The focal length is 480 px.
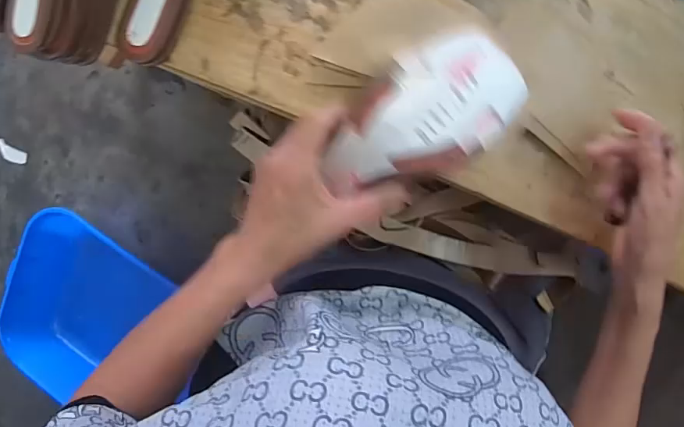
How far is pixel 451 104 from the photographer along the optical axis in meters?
0.32

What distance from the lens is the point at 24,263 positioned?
1076 mm

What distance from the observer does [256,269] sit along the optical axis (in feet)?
1.14

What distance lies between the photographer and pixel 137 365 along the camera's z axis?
33.7 centimetres

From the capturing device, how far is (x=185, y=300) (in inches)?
13.75

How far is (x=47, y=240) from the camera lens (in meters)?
1.12

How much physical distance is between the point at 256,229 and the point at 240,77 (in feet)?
0.46

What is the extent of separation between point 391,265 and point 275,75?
220 millimetres

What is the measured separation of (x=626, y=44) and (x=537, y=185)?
16.2 cm

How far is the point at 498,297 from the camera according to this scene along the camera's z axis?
0.48 metres

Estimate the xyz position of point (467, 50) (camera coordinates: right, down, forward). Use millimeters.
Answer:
(90, -110, 312)

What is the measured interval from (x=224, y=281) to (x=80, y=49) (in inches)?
10.27

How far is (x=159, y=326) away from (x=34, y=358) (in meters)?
1.14

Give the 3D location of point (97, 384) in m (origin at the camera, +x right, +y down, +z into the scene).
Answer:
(-0.190, 0.145, 0.334)

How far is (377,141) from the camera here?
32.2cm

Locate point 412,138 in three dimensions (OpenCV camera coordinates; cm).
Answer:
(4.7, -4.9, 31.6)

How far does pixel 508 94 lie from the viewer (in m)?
0.32

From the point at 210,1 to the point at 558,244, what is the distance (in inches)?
17.49
